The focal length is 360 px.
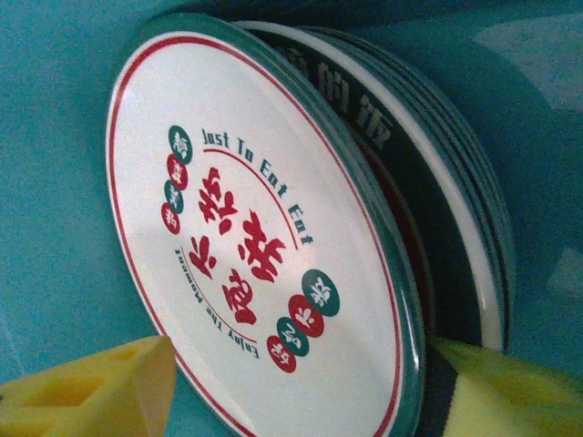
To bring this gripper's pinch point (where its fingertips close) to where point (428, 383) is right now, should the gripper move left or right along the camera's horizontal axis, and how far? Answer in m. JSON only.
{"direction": "right", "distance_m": 0.032}

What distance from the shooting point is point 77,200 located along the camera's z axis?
165mm

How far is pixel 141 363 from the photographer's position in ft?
0.248

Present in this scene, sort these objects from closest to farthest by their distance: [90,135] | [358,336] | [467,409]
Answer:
[467,409]
[358,336]
[90,135]

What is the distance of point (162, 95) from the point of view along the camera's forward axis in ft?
0.371

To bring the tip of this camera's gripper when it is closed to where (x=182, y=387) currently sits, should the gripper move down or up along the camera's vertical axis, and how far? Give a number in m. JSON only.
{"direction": "down", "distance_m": 0.059}

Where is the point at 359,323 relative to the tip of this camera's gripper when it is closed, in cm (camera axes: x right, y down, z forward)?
(1.5, -1.1, -0.9)

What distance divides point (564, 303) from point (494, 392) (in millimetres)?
82

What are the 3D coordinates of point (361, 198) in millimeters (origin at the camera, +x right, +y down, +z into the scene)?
(15, -4, 72)

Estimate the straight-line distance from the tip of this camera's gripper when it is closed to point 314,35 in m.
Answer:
0.084

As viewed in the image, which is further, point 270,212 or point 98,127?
point 98,127

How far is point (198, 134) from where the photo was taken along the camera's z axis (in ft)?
0.354

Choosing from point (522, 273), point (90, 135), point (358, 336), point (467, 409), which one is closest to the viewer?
point (467, 409)

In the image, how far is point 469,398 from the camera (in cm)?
6.5

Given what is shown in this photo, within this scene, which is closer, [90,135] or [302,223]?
[302,223]

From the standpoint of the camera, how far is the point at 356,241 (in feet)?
0.250

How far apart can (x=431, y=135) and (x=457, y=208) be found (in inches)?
0.71

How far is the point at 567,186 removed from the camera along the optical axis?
0.109m

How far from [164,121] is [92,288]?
0.372 feet

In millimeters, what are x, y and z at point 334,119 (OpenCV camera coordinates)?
(10, -22, 78)

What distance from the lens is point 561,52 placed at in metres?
0.100

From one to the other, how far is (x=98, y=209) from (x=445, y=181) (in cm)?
15.9

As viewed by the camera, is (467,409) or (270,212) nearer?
(467,409)

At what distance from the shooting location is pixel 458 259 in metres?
0.078

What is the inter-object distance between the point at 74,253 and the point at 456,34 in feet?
0.609

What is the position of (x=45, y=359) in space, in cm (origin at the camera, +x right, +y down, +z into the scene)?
(-12.3, 7.1, 18.0)
